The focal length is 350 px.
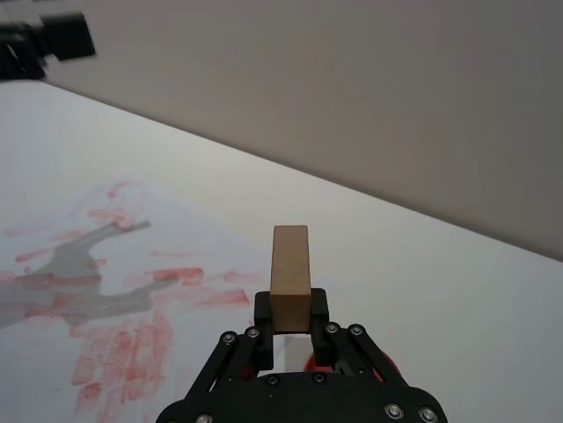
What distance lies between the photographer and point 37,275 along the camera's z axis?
290mm

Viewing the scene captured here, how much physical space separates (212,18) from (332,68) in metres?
0.175

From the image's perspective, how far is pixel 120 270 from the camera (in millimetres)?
298

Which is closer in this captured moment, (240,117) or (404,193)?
(404,193)

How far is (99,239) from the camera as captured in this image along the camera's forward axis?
1.078ft

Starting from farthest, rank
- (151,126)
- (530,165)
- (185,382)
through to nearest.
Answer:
(151,126), (530,165), (185,382)

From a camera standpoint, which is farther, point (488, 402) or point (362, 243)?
point (362, 243)

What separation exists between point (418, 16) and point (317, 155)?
0.612ft

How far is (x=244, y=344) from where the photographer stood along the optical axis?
0.140 meters

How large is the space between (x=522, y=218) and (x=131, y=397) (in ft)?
1.271

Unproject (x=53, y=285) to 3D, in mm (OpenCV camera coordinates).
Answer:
(-190, 61, 283)

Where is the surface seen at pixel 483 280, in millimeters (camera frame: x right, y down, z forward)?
(184, 63, 316)

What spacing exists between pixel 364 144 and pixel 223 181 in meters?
0.175

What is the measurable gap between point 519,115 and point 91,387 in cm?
40.9

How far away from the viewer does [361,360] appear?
0.128m

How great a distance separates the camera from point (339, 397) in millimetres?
103

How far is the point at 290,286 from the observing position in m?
0.154

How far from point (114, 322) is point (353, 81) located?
330 millimetres

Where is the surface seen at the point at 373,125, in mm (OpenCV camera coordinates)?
(102, -98, 392)

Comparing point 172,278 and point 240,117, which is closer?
point 172,278

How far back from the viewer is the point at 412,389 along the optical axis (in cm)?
10.4

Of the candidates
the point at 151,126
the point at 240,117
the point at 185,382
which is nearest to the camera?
the point at 185,382

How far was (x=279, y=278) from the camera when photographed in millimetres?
156
